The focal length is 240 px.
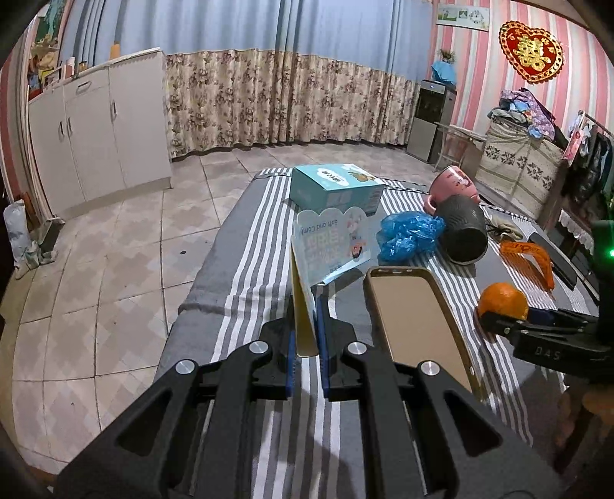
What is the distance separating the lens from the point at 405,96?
2.289 m

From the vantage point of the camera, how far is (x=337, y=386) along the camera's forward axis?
6.1cm

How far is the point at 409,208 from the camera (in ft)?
1.136

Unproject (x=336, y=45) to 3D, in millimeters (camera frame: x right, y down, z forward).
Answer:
(291, -1937, 1689)

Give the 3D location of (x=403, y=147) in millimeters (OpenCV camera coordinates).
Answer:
(1282, -1292, 2791)

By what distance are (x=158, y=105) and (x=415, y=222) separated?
1.471 m

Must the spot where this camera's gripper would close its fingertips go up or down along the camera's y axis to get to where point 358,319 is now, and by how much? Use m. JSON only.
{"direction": "down", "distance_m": 0.023}

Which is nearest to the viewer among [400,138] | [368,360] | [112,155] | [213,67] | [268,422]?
[368,360]

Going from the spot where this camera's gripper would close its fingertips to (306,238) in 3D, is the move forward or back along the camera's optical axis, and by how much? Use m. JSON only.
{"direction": "forward", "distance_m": 0.024}

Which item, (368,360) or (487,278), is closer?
(368,360)

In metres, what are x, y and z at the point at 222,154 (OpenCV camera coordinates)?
(-0.742, -0.789, 1.892)

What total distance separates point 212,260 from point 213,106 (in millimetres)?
1973

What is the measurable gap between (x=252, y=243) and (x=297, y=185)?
0.329 feet

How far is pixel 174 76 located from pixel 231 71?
478 mm

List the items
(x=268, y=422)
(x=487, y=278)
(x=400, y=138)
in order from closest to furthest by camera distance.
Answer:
(x=268, y=422) < (x=487, y=278) < (x=400, y=138)

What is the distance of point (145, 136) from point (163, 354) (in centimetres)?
146.0

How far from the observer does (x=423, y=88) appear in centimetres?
211.4

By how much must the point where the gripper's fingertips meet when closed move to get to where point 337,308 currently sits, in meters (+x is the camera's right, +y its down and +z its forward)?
(0.024, 0.015, 0.050)

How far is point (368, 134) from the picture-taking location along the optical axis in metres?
2.510

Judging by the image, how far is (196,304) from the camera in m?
0.167

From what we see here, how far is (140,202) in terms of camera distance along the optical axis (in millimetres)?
1172

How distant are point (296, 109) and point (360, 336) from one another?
7.476 feet

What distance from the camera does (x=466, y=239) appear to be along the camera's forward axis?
22.4 centimetres

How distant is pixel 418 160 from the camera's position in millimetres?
2451

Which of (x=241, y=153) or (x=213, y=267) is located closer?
(x=213, y=267)

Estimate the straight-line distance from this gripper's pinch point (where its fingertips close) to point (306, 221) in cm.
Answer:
5.4

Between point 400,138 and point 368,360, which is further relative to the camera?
point 400,138
